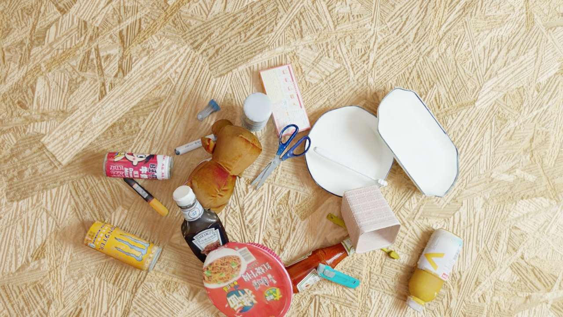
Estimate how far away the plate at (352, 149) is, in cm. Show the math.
Edge pixels: (342, 107), (342, 196)
Actual size ≈ 20.1 cm
Size in the image = 196 - 107 = 89 px
Focal length ≈ 400 px
Depth = focal length · actual size / size in the image = 400 · 20.1 / 89 = 90.3 cm
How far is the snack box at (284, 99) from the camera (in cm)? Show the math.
Edge pixels: (278, 66), (299, 131)
Actual size ≈ 15.4 cm
Size in the image = √((299 - 278)² + (131 - 66)²) = 68 px
Depth = focal length · actual size / size in the image = 400 · 15.4 / 68 = 90.6 cm
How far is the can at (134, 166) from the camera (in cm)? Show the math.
Edge pixels: (103, 164), (172, 168)
Actual size ≈ 14.7 cm
Size in the image = √((172 - 103)² + (168 - 164)²) = 69 px
Depth = focal length · actual size / size in the image = 400 · 14.7 / 69 = 85.2 cm
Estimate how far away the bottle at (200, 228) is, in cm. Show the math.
Edge pixels: (175, 189), (215, 249)
Actual size ≈ 14.4 cm
Size in the image = √((215 - 175)² + (249 - 189)²) = 72 px
Depth = focal length · actual size / size in the image = 400 · 14.4 / 72 = 80.0 cm
